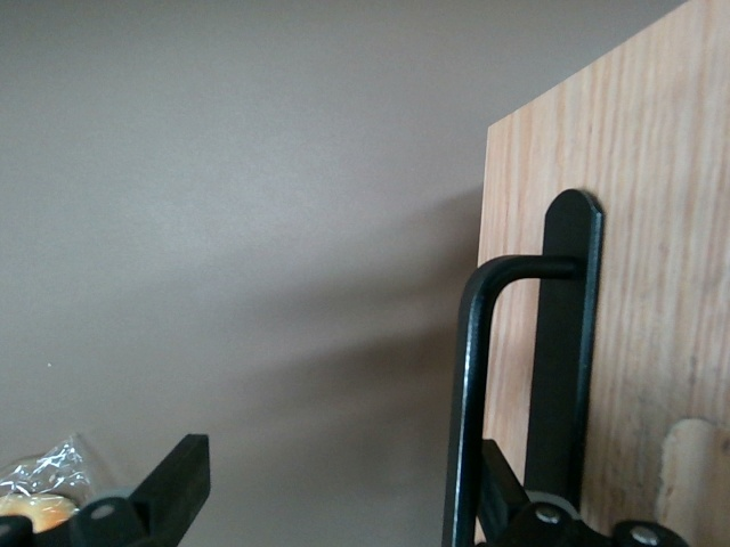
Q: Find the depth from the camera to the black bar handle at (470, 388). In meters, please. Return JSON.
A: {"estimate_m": 0.134}
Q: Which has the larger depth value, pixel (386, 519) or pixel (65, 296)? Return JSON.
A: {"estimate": "pixel (386, 519)"}
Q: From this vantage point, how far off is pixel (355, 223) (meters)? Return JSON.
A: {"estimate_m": 0.376}
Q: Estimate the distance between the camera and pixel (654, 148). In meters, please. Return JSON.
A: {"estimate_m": 0.126}
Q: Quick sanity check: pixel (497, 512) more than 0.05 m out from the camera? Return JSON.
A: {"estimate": true}
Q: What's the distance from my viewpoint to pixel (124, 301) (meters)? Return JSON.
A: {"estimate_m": 0.359}
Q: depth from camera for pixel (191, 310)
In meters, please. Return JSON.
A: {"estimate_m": 0.367}
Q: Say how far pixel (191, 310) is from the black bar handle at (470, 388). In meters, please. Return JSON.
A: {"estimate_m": 0.293}
